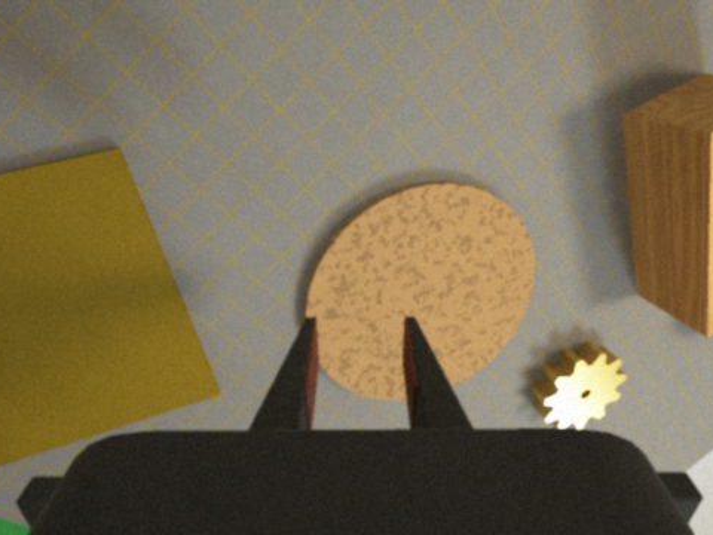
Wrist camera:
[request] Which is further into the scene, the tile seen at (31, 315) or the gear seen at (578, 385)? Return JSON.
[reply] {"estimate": "gear"}
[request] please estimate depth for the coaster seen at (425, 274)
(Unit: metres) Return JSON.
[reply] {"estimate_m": 0.189}
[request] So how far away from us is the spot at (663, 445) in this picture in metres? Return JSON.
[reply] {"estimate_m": 0.305}
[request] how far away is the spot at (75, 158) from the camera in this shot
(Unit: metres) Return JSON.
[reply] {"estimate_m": 0.139}
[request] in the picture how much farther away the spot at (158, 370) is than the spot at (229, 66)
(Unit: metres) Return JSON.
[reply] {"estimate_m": 0.034}
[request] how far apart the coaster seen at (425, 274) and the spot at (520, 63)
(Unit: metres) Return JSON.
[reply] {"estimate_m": 0.084}
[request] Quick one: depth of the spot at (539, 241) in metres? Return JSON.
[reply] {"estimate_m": 0.204}
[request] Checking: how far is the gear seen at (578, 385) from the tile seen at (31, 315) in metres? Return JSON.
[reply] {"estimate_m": 0.234}
